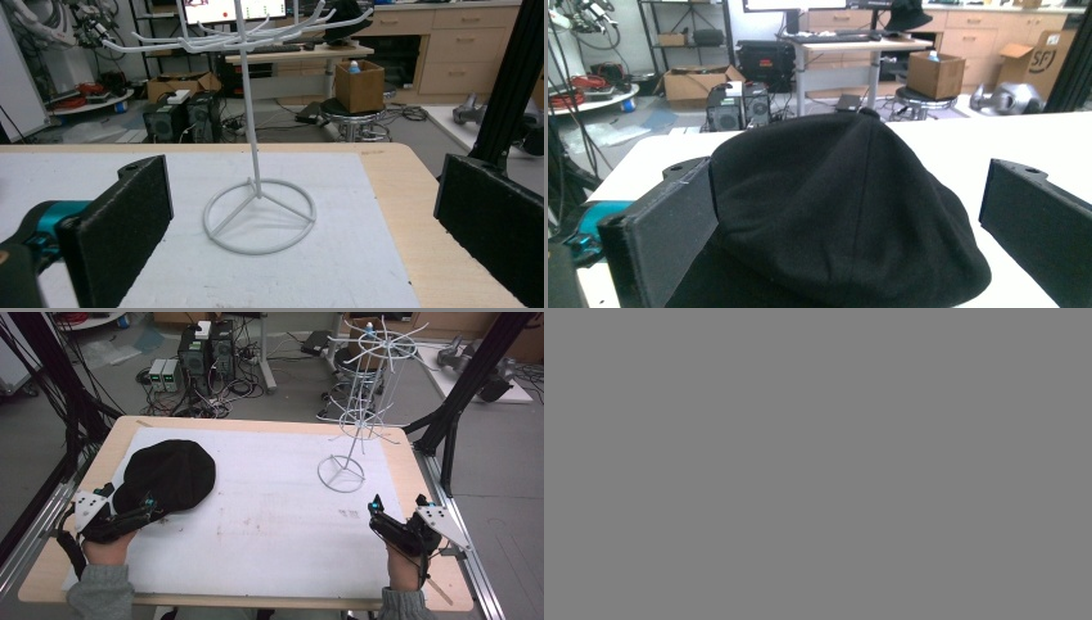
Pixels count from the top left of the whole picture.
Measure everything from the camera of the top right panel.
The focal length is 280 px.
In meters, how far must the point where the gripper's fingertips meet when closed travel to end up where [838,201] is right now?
0.081

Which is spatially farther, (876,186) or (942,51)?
(942,51)

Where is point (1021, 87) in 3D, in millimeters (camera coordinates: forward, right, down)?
(2217, 1608, -530)

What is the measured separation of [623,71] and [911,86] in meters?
2.668

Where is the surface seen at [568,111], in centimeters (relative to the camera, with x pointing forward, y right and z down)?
(201.4, -183.5, -31.3)

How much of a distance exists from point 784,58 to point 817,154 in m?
2.611

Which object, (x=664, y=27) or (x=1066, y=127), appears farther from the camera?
(x=664, y=27)

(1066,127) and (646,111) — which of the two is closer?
(1066,127)

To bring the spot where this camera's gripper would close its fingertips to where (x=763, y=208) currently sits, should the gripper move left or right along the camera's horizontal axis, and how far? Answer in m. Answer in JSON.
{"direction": "left", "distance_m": 0.047}

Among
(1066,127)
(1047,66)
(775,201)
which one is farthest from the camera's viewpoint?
(1047,66)

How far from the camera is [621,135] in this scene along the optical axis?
1922 mm

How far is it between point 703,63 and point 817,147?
3162mm

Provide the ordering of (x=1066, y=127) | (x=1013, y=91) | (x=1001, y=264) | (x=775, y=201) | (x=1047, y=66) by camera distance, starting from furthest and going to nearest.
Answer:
1. (x=1047, y=66)
2. (x=1013, y=91)
3. (x=1066, y=127)
4. (x=1001, y=264)
5. (x=775, y=201)

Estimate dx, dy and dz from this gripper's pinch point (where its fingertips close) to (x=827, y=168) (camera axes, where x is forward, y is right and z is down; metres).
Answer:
(0.090, -0.005, 0.003)

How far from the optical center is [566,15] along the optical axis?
2003 millimetres

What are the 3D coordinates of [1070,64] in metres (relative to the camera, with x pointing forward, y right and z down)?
(1.186, 1.073, -0.382)

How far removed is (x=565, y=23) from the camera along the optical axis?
75.99 inches

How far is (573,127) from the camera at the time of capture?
2008 mm

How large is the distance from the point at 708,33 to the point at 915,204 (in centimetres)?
302.7

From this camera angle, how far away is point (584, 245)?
241 mm

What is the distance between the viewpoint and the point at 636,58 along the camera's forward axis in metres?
2.796

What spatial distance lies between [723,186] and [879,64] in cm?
201.3

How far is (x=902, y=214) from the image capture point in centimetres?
18.8

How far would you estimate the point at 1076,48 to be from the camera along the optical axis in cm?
116.2

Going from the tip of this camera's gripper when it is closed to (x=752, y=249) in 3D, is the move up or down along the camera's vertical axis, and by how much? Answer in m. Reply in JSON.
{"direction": "down", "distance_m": 0.047}

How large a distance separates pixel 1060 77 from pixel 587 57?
11.994 ft

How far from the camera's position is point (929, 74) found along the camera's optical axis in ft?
4.496
